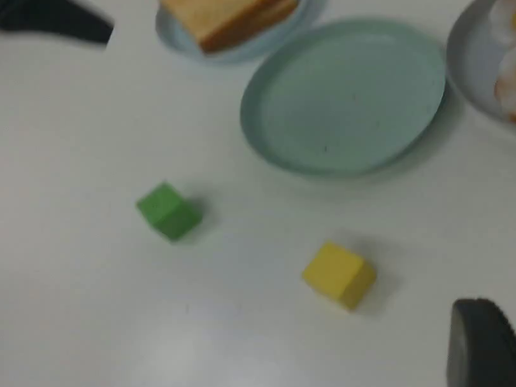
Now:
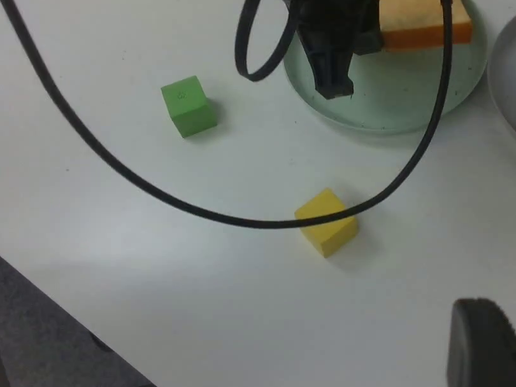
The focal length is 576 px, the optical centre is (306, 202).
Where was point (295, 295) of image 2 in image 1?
[331, 367]
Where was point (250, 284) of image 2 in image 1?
[280, 372]
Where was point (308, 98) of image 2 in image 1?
[284, 164]
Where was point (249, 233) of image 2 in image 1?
[264, 318]
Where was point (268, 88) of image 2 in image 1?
[243, 170]
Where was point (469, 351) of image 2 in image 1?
on the gripper
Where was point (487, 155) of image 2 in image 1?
[483, 155]
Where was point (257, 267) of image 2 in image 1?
[282, 351]
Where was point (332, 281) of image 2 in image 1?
[366, 338]
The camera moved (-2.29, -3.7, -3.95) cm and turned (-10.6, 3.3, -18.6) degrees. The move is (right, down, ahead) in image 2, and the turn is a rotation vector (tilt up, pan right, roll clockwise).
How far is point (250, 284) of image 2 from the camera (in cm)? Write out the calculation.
In image 1: (280, 372)
Lens distortion: small
Corrected for the turn = (280, 372) rotated by (10.6, -3.3, 18.6) degrees = (214, 242)
Shift in y = 242 - 284 = -42 px
Pixels from centre = 242 - 202 = 40 px
Depth = (focal length * move down - pixels from centre * move ahead) / shift = (576 * (-3.7) - 40 * (-3.95)) / (-42) = (-2131.2 - (-158)) / (-42) = -1973.2 / (-42) = 47.0 cm
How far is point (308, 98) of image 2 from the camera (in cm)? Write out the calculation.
In image 1: (284, 164)
Lens distortion: small
Corrected for the turn = (284, 164) rotated by (10.6, -3.3, 18.6) degrees = (281, 45)
Shift in y = 45 - 98 = -53 px
Pixels from centre = 45 - 202 = -157 px
Depth = (focal length * move down - pixels from centre * move ahead) / shift = (576 * (-3.7) - (-157) * (-3.95)) / (-53) = (-2131.2 - 620.15) / (-53) = -2751.35 / (-53) = 51.9 cm
